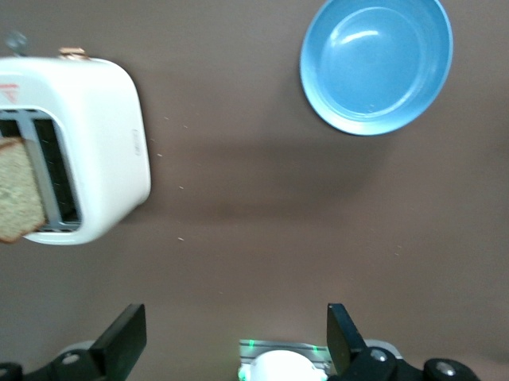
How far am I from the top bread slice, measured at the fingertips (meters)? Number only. 0.318
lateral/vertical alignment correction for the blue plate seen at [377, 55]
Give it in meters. right 0.178, up 0.231
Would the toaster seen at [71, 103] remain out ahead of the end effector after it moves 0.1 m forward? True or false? true
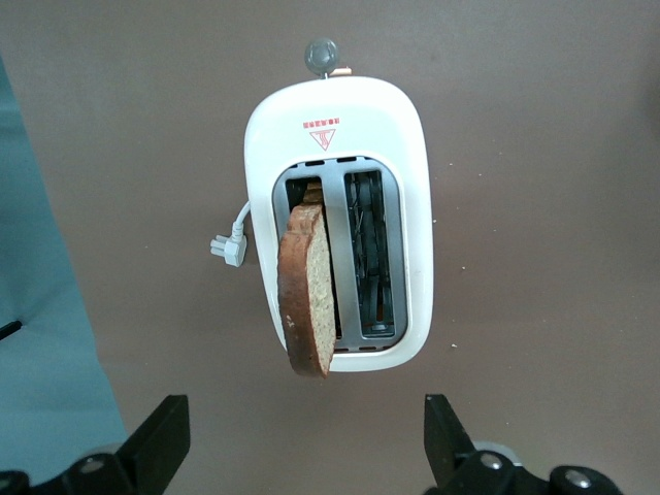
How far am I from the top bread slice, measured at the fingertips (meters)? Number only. 0.071
